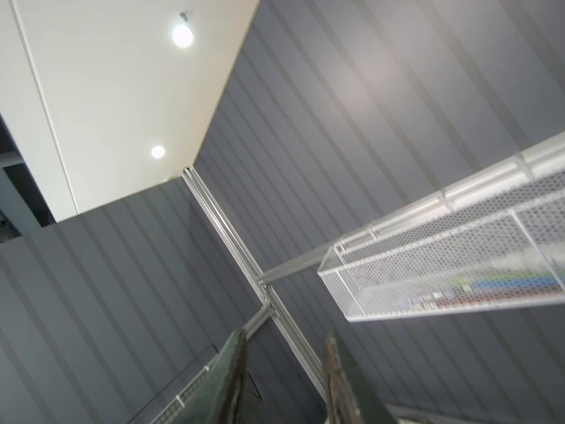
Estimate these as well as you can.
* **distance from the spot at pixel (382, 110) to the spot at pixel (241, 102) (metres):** 0.352
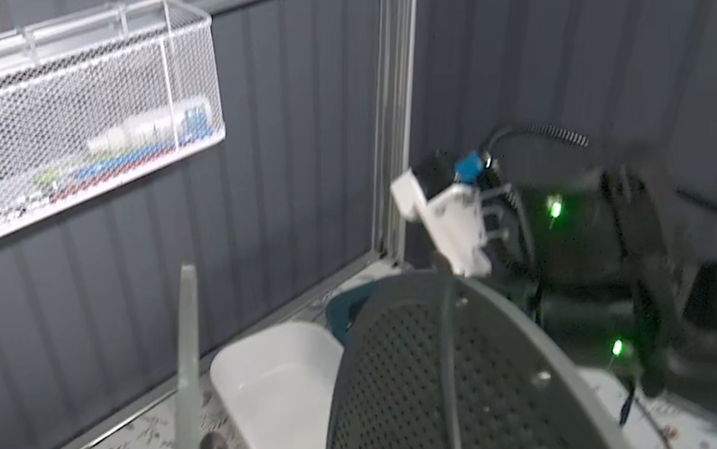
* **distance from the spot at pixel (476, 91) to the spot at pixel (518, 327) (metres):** 0.760
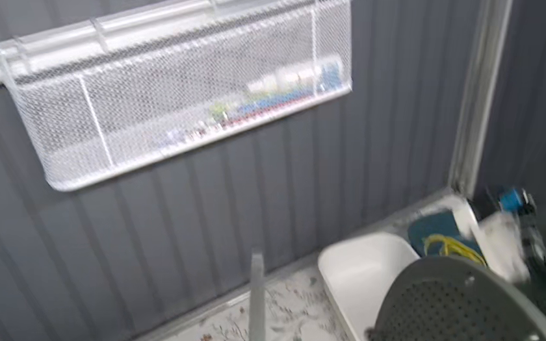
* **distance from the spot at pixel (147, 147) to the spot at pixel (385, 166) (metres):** 0.538
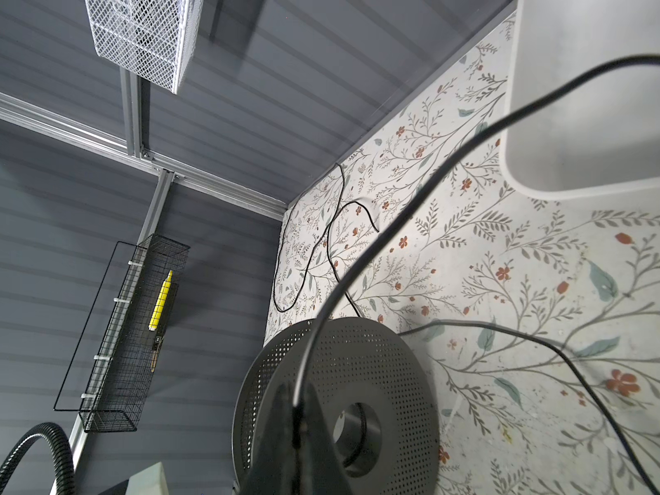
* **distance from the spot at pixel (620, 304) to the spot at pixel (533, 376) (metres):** 0.080
